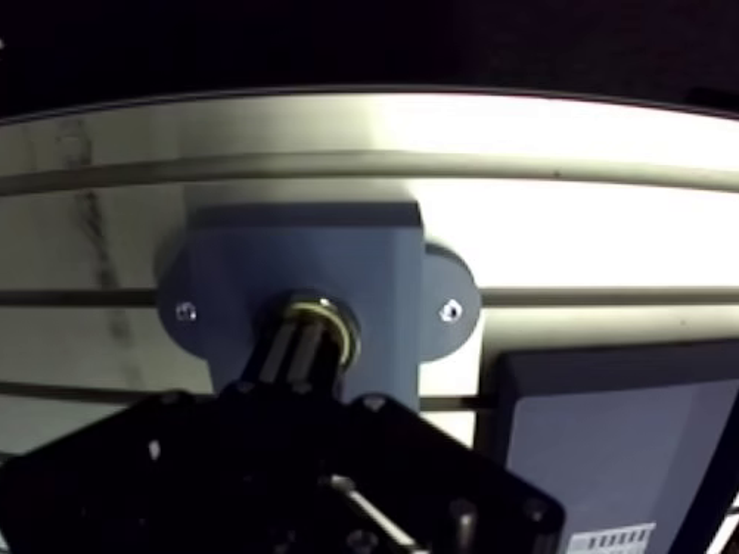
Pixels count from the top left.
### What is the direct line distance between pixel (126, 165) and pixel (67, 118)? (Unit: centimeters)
3

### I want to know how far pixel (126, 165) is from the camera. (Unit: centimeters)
19

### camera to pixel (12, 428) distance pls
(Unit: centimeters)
25

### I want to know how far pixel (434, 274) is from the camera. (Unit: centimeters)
19

